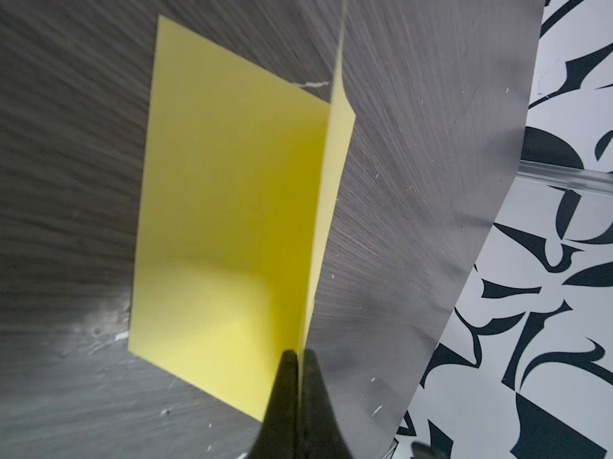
Estimate how far from the lens the spot at <329, 435> is. Around 61 mm
Estimate how far from the lens the spot at <23, 430> is. Around 76 mm
Estimate how far from the lens the spot at <194, 168> is. Around 85 mm
Estimate how far from the lens the spot at <459, 388> is. Around 629 mm
Estimate how far from the lens the spot at <229, 173> is. Around 94 mm
Estimate how far from the lens the spot at <483, 345> is. Around 628 mm
How far would I have to move to get from the spot at <23, 430> to the spot at <229, 173> in a straight line? Around 98 mm
Give the depth of the spot at <156, 291> relative to the camera. Around 91 mm
